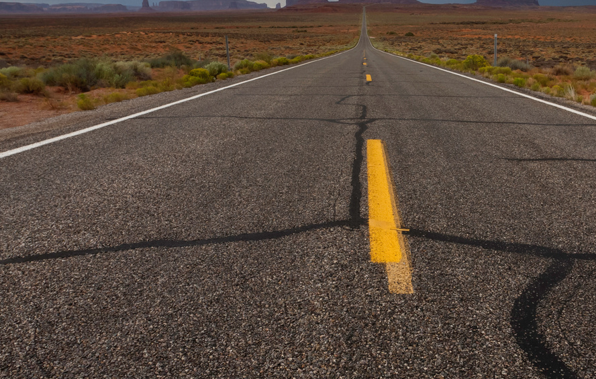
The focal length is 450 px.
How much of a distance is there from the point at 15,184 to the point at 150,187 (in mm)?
1128

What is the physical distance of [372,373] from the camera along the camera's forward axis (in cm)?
173

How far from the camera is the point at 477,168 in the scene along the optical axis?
389 centimetres

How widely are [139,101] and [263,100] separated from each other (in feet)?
8.38

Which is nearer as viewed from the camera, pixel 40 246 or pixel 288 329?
pixel 288 329

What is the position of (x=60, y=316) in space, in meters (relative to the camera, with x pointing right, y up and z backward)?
(-0.99, -0.52, -2.25)

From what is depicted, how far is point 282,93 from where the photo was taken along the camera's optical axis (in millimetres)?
9361

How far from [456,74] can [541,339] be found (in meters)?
13.5

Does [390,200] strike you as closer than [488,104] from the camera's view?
Yes

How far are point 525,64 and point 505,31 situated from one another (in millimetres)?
56468

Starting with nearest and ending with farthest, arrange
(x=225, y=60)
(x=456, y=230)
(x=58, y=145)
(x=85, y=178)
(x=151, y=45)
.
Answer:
1. (x=456, y=230)
2. (x=85, y=178)
3. (x=58, y=145)
4. (x=225, y=60)
5. (x=151, y=45)

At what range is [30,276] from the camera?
2.62 m

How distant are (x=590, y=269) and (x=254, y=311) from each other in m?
1.73

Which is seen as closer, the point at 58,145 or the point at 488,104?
the point at 58,145

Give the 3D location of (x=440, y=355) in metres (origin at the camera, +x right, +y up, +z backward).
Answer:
(0.56, -0.63, -1.76)

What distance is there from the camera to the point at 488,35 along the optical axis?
6086 centimetres

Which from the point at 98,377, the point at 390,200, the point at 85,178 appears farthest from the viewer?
the point at 85,178

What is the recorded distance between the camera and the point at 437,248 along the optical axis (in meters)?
2.54

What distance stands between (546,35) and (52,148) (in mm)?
66702

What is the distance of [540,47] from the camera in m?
35.0

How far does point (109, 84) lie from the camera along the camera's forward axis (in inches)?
605

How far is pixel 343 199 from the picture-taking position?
11.0ft

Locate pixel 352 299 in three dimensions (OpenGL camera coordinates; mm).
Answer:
(275, -496, -2159)
